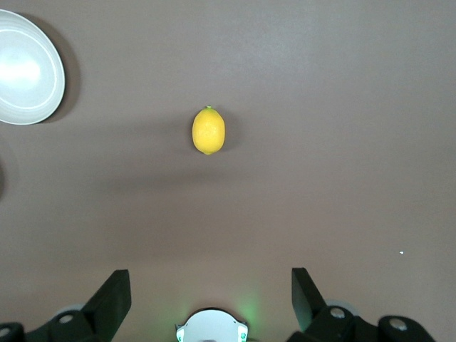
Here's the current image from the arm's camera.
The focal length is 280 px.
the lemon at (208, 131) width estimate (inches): 2
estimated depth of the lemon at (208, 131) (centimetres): 50
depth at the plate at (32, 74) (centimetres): 52
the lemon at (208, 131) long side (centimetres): 9
